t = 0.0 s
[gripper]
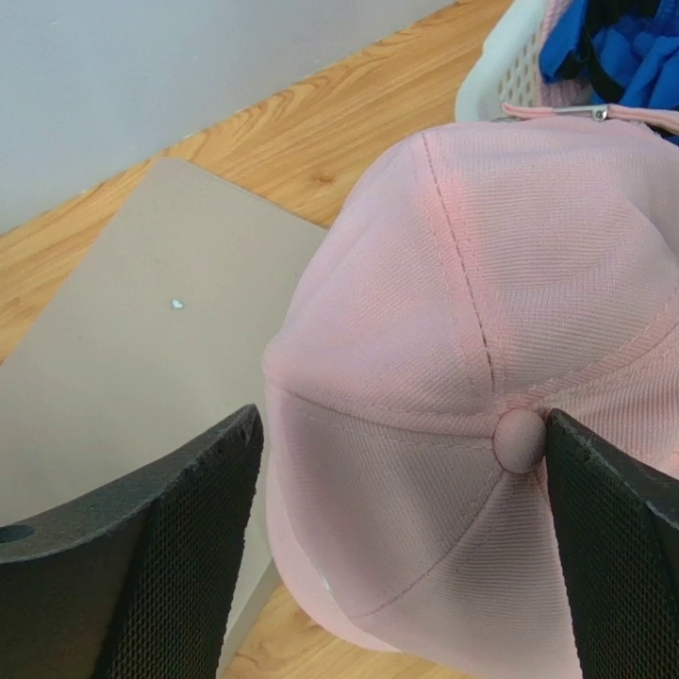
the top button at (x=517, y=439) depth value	13.9 centimetres.
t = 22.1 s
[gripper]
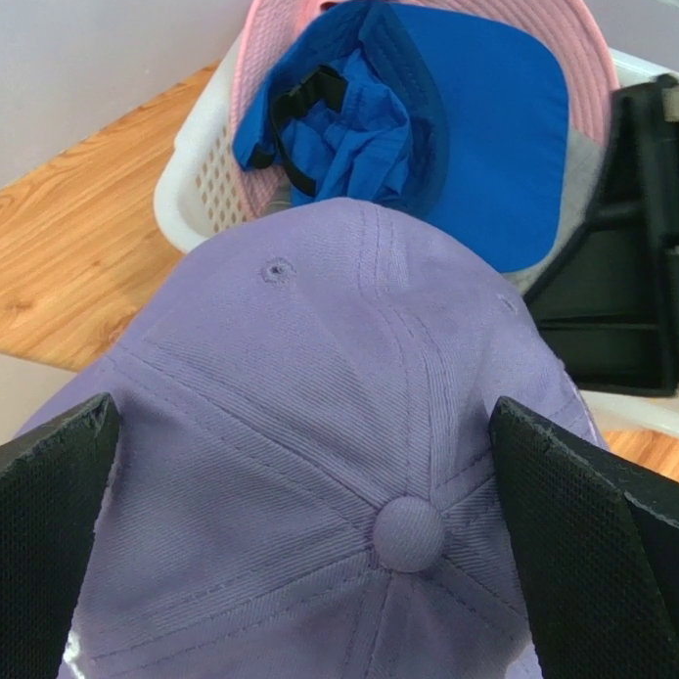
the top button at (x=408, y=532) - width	1.5 centimetres.
